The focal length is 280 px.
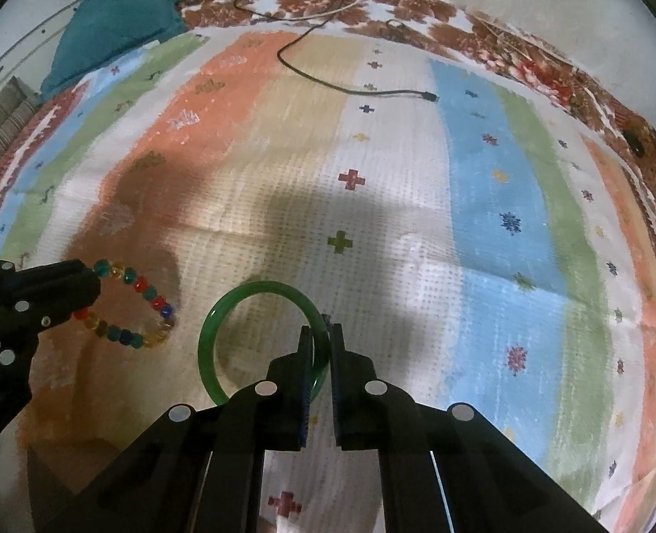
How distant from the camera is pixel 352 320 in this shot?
164mm

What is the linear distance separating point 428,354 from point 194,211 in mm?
192

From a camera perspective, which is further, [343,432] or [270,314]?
[270,314]

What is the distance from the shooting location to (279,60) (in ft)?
0.962

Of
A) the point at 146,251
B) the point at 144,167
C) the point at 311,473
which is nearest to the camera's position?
the point at 311,473

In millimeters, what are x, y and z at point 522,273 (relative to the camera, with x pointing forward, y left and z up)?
(180, -153, -5)

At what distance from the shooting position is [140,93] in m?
0.266

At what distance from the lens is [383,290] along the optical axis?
171 mm

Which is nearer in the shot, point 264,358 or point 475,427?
point 475,427

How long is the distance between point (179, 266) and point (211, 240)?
0.029 m

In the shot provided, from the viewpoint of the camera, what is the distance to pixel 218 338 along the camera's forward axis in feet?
0.511

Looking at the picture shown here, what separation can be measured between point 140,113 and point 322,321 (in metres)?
0.332

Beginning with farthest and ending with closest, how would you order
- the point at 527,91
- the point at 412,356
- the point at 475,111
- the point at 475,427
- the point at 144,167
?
the point at 527,91 → the point at 475,111 → the point at 144,167 → the point at 412,356 → the point at 475,427

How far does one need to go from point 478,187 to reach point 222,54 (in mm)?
393

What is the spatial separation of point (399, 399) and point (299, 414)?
0.029m

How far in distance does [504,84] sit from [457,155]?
31.7cm

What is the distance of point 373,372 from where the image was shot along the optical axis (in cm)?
9.1

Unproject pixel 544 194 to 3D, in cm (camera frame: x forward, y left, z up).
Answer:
(22.7, -23.6, 7.8)

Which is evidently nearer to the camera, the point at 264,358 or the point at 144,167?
the point at 264,358

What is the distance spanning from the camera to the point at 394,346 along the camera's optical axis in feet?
0.517

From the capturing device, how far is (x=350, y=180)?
207mm

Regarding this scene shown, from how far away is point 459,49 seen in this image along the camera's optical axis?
0.382 metres

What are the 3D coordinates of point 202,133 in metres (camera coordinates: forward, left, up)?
(0.228, 0.122, 0.129)
